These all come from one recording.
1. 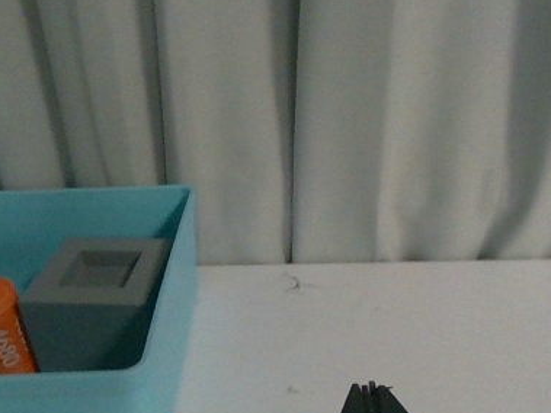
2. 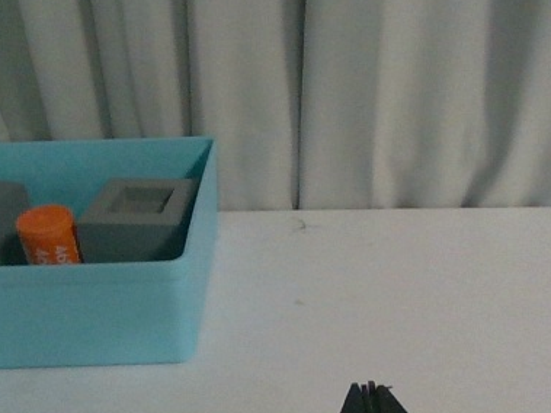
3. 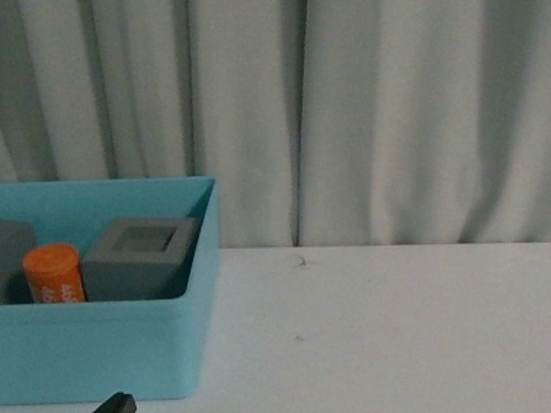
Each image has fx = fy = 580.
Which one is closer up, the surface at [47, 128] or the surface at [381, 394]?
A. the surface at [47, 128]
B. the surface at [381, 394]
B. the surface at [381, 394]
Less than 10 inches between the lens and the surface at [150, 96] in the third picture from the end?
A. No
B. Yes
A. No
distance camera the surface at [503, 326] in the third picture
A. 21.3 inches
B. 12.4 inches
A. 21.3 inches
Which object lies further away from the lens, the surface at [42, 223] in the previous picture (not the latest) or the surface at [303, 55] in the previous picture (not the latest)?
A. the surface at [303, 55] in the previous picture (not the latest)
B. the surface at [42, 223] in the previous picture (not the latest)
A. the surface at [303, 55] in the previous picture (not the latest)
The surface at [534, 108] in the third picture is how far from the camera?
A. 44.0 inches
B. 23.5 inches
B. 23.5 inches
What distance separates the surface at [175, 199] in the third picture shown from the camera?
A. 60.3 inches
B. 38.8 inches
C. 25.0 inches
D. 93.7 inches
C. 25.0 inches
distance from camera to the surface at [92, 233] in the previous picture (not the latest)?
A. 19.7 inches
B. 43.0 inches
A. 19.7 inches
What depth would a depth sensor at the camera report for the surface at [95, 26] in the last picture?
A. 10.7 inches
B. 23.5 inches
B. 23.5 inches
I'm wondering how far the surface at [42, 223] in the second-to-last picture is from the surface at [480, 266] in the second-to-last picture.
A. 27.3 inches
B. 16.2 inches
B. 16.2 inches
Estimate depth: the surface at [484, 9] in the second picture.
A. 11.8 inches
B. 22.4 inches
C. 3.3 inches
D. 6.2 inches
B. 22.4 inches
